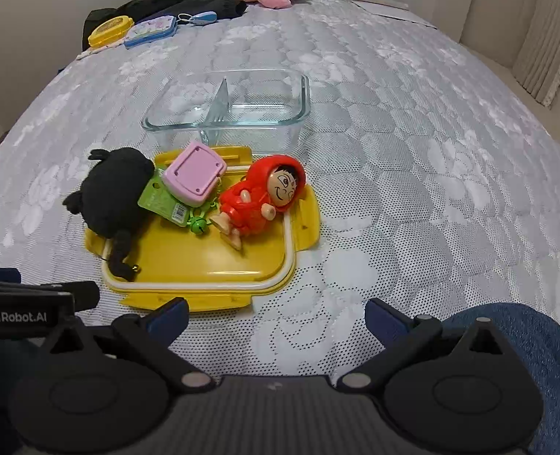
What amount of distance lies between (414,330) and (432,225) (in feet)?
0.698

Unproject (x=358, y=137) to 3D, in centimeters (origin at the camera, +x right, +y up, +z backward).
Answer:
(9.8, 11.3, -32.1)

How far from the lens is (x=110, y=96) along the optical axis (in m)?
0.395

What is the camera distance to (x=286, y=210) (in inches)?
9.77

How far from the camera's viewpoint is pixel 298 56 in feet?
1.493

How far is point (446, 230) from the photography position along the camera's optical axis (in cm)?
25.0

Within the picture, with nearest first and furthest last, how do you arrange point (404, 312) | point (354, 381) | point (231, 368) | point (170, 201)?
point (354, 381) < point (231, 368) < point (404, 312) < point (170, 201)

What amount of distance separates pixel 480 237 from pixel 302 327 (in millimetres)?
221

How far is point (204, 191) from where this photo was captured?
0.233m

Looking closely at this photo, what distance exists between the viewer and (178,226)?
243 millimetres

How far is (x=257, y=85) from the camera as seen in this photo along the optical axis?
1.273 feet

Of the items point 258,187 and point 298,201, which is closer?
point 258,187

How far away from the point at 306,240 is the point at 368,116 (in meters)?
0.228

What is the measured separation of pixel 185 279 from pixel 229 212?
0.069 metres

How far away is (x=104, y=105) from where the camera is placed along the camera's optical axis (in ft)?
1.249

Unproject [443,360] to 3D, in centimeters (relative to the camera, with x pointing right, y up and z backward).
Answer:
(4.3, -3.4, -5.6)

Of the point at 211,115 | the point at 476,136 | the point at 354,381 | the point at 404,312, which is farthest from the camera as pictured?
the point at 476,136

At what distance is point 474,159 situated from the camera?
312mm

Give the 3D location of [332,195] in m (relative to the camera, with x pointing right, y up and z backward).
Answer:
(0.053, 0.032, -0.269)

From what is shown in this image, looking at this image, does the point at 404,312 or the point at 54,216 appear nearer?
the point at 404,312

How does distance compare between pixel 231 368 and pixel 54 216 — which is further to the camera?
pixel 54 216

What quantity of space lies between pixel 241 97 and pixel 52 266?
337mm

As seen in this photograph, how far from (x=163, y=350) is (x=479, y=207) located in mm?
347
